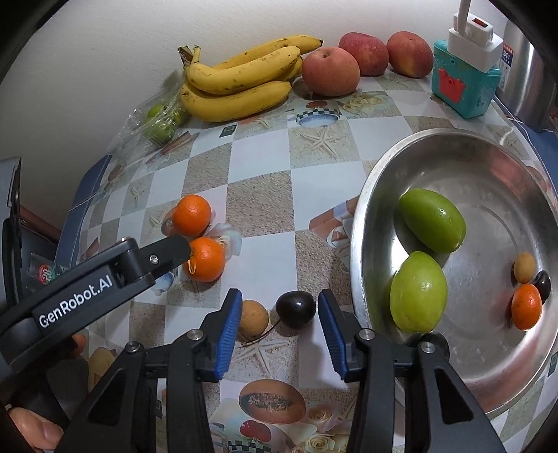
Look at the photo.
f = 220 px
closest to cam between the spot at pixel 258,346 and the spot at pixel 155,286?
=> The spot at pixel 258,346.
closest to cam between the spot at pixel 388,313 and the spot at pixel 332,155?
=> The spot at pixel 388,313.
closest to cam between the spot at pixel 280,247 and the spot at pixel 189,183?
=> The spot at pixel 280,247.
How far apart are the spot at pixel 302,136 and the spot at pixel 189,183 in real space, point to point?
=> 0.141 m.
